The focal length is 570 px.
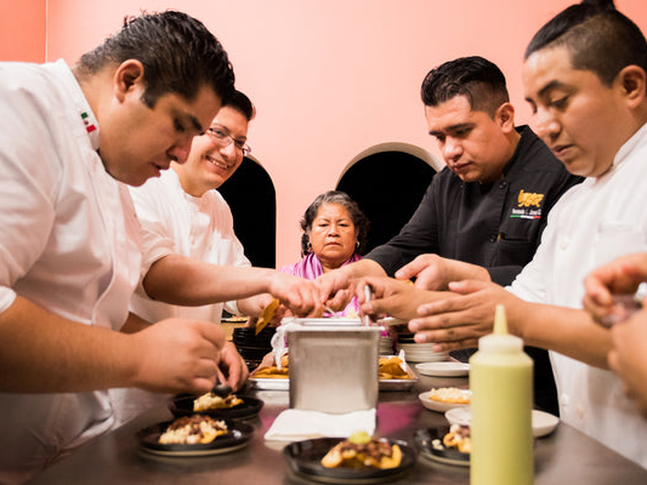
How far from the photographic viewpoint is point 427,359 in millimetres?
2223

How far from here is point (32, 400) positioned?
4.36 feet

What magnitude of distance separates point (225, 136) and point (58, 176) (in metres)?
1.73

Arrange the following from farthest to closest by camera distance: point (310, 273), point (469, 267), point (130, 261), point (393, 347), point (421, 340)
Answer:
point (310, 273)
point (393, 347)
point (469, 267)
point (130, 261)
point (421, 340)

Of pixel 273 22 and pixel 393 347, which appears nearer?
pixel 393 347

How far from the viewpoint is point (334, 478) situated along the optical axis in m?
0.88

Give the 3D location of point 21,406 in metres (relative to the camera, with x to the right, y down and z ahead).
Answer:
(-0.69, 0.38, 1.32)

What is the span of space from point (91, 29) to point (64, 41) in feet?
0.87

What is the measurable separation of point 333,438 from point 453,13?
14.3 feet

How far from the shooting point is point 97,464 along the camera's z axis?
999 millimetres

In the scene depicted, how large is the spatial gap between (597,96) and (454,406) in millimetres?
821

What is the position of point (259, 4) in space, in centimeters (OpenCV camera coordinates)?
(-54, -199, 479)

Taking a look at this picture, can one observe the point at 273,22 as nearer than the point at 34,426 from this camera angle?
No

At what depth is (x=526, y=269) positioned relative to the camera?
75.7 inches

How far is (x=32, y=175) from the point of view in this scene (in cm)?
115

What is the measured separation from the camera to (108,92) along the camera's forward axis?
57.2 inches

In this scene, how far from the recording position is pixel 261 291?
197 cm

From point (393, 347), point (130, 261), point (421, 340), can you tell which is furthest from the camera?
point (393, 347)

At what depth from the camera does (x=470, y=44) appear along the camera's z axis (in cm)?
461

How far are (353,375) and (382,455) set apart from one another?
0.36m

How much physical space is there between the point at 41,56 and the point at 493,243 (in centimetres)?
422

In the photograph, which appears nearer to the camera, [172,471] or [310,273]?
[172,471]

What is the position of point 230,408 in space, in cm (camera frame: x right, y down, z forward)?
(-22, 38, 132)
